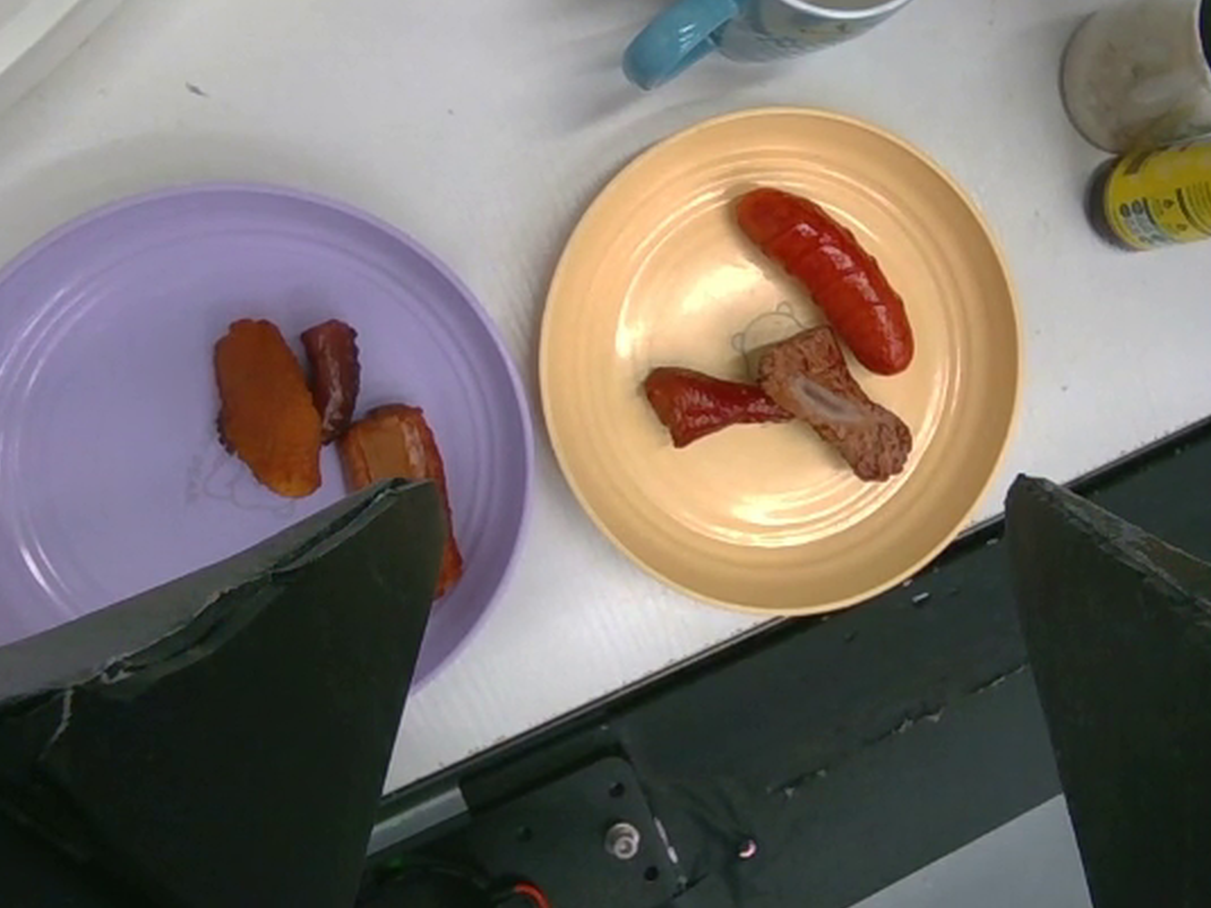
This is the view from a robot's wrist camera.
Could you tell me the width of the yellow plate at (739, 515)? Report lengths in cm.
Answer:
Roughly 19.7 centimetres.
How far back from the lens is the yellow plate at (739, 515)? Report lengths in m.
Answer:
It's about 0.401 metres away.
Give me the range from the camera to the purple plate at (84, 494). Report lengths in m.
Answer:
0.343 metres.
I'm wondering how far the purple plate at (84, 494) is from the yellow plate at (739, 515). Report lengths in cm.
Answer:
About 23.9 centimetres.
